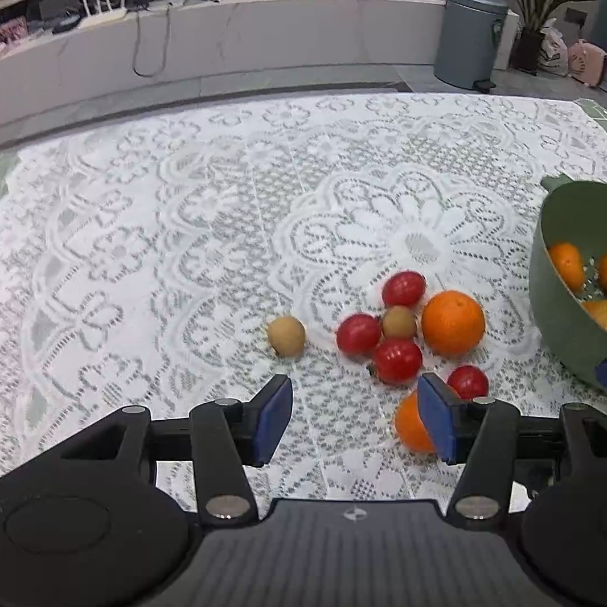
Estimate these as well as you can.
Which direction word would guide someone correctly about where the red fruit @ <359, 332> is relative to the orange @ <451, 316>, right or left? left
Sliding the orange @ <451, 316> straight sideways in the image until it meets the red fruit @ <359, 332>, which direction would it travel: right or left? left
